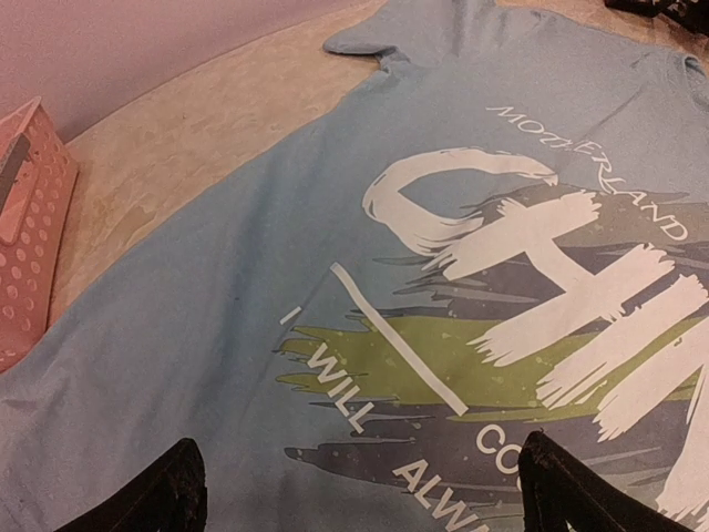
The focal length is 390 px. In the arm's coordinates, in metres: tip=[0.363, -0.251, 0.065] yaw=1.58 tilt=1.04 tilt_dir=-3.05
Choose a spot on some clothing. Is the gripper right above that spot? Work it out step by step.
Clothing: at (483, 241)
Going straight down, the gripper lands at: (379, 470)
Offset right in the image ≈ 0.056 m
Offset up in the image ≈ 0.101 m
Image right, in the arm's axes = (cos(yaw), sin(yaw)) = (cos(1.58), sin(1.58)) = (-0.009, 1.000)
Image up, in the arm's axes = (-sin(yaw), cos(yaw)) = (-1.000, -0.009)
Move = offset right × image right + offset up × image up = 0.056 × (-0.009, 1.000) + 0.101 × (-1.000, -0.009) = (-0.102, 0.055) m
New position = tip + move = (0.363, -0.251) + (-0.102, 0.055) = (0.261, -0.196) m
Distance to move = √((-0.102)² + 0.055²) = 0.116 m
Lined up (within 0.02 m)? 0.116 ≥ 0.02, so no
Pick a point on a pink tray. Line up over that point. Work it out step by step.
Pink tray: at (38, 169)
Going straight down, the gripper lands at: (379, 470)
Offset right in the image ≈ -0.243 m
Offset up in the image ≈ 0.177 m
Image right, in the arm's axes = (cos(yaw), sin(yaw)) = (cos(1.58), sin(1.58)) = (-0.009, 1.000)
Image up, in the arm's axes = (-sin(yaw), cos(yaw)) = (-1.000, -0.009)
Move = offset right × image right + offset up × image up = -0.243 × (-0.009, 1.000) + 0.177 × (-1.000, -0.009) = (-0.175, -0.245) m
New position = tip + move = (0.363, -0.251) + (-0.175, -0.245) = (0.188, -0.496) m
Distance to move = √((-0.175)² + (-0.245)²) = 0.301 m
Lined up before the move (within 0.02 m)? 0.301 ≥ 0.02, so no
